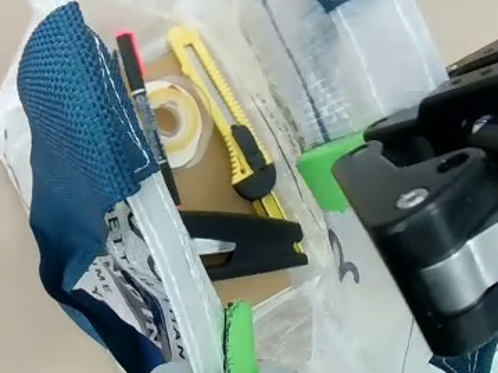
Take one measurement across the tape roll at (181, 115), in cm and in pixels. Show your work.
True size ≈ 6.6 cm
Edge pixels: (170, 80), (194, 164)
Apparent size = √((194 - 170)² + (164 - 80)²) = 87 px
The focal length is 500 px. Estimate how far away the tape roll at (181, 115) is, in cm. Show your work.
Depth = focal length × true size / apparent size = 500 × 6.6 / 87 = 37.9 cm
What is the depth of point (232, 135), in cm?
38.1
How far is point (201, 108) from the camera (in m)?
0.381
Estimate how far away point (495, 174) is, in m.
0.072
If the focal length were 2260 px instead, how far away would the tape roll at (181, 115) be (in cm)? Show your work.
Depth = focal length × true size / apparent size = 2260 × 6.6 / 87 = 171.4 cm
